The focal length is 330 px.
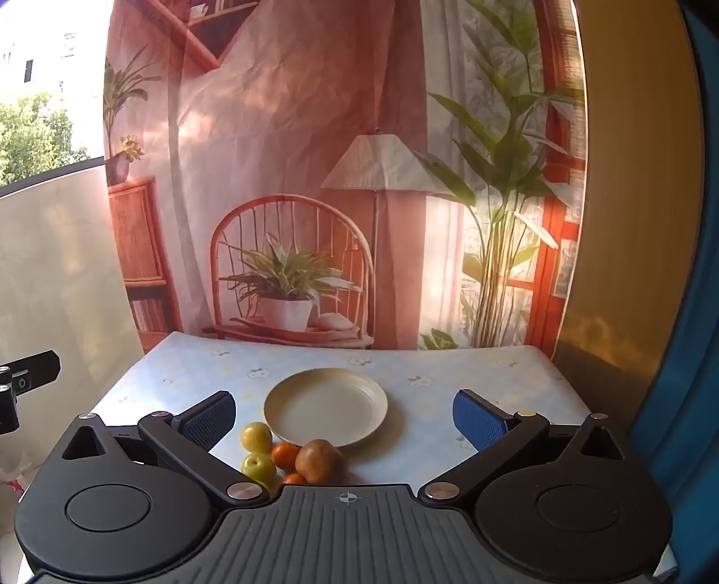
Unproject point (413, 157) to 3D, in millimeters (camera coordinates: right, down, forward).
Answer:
(144, -323, 635)

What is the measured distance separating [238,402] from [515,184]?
71.6 cm

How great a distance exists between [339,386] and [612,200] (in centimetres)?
72.9

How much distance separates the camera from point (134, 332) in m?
1.082

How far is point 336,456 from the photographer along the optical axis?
383 mm

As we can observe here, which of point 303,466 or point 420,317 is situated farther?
point 420,317

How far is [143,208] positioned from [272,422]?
65.9 cm

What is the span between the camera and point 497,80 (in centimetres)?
53.2

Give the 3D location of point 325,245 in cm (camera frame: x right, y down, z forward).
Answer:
(-4.3, -15.3, 74.0)

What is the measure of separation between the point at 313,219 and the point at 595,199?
66.3 centimetres

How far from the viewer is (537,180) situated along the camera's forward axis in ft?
2.019

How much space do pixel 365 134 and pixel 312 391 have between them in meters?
0.518

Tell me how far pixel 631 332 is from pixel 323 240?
79.4cm

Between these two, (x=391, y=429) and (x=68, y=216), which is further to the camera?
(x=68, y=216)

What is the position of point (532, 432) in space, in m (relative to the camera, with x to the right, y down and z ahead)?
(0.050, 0.031, 0.075)

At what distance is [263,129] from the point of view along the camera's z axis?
2.096 ft

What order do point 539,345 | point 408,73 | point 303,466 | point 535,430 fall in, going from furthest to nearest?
point 539,345, point 408,73, point 303,466, point 535,430

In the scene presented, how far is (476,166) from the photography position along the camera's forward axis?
2.067 feet

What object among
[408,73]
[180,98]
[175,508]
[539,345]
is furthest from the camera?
[539,345]

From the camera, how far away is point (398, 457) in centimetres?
44.2

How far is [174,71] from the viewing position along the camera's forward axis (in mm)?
579

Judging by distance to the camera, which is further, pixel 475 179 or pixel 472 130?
pixel 475 179

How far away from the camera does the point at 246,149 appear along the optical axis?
662 mm
